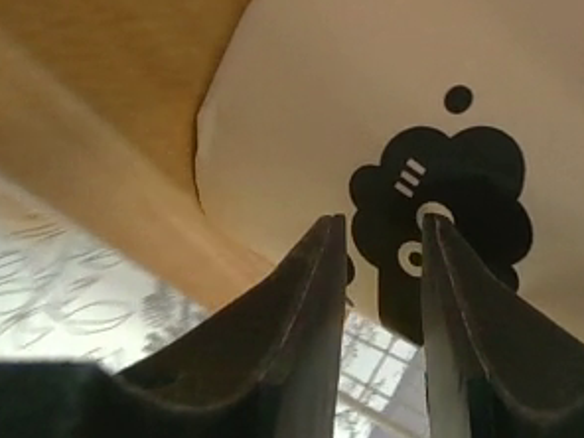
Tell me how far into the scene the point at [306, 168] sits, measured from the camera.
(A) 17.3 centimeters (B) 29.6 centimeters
(A)
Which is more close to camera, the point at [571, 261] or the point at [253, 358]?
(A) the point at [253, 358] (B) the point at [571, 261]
(A)
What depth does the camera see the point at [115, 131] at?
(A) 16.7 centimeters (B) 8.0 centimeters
(A)
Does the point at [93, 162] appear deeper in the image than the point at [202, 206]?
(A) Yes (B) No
(B)
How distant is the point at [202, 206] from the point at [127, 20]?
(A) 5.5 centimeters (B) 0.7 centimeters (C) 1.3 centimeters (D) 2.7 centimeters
(A)
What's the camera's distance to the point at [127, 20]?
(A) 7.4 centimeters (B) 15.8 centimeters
(B)
